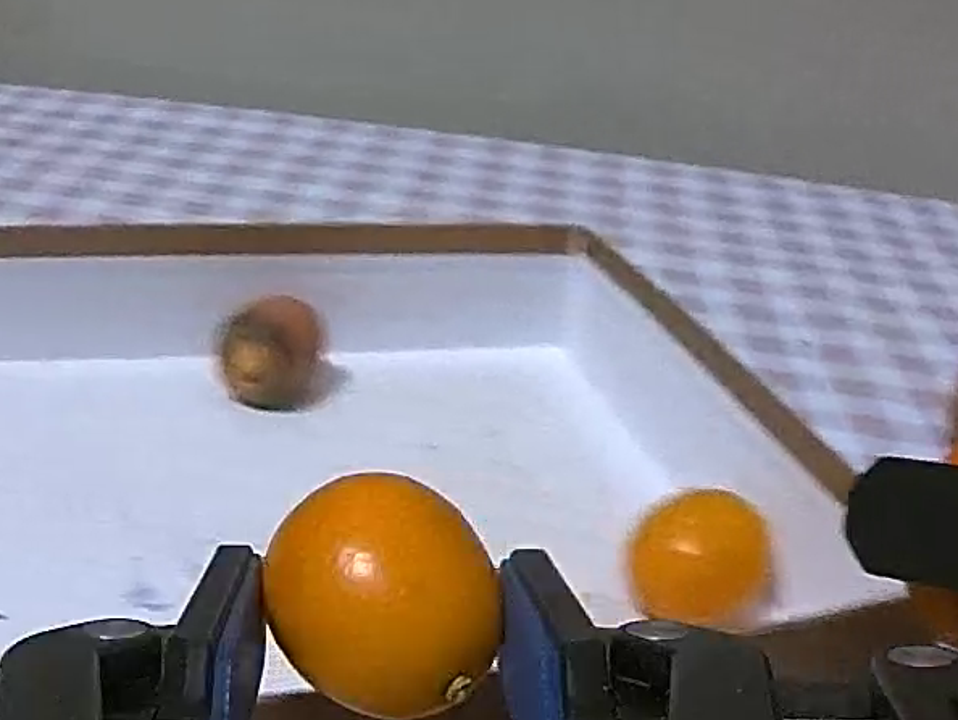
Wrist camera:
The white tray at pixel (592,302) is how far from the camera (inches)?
Looks like 15.3 inches.
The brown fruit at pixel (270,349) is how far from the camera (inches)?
Looks like 13.6 inches.
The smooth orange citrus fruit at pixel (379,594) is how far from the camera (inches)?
Looks like 5.4 inches.
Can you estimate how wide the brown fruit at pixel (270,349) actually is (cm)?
3.3 centimeters, roughly.
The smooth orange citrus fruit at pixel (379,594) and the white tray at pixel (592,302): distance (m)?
About 0.263 meters apart.
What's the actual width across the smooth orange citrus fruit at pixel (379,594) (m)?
I'd estimate 0.028 meters.
